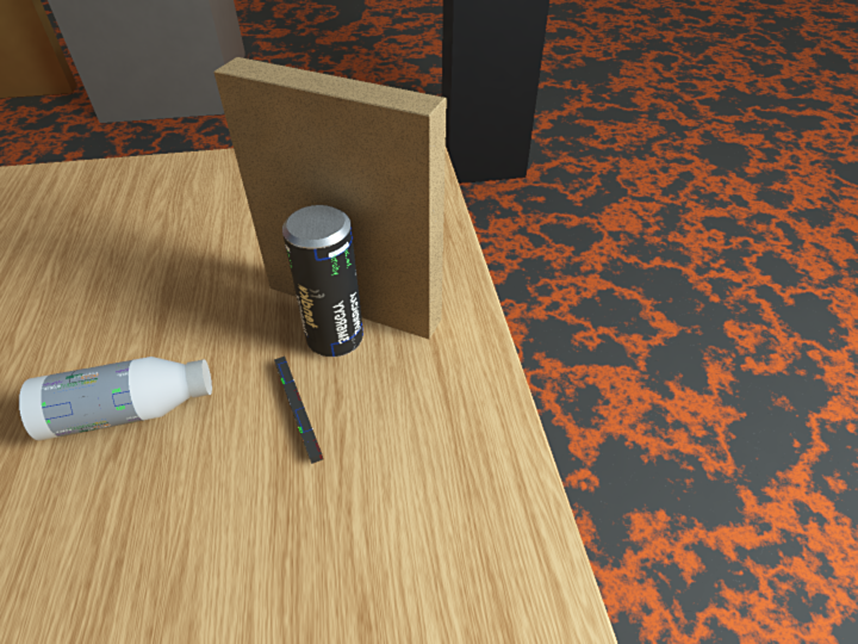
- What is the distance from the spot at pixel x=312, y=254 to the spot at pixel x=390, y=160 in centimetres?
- roughly 9 centimetres
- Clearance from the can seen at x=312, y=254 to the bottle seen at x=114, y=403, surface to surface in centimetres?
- roughly 9 centimetres
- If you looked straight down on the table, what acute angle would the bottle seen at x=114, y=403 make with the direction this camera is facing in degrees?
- roughly 76°
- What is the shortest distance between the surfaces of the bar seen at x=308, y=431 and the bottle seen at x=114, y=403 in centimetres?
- roughly 5 centimetres
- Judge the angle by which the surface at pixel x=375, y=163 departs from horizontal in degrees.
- roughly 90°
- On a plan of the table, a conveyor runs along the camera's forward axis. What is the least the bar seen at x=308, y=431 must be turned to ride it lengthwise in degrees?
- roughly 25°
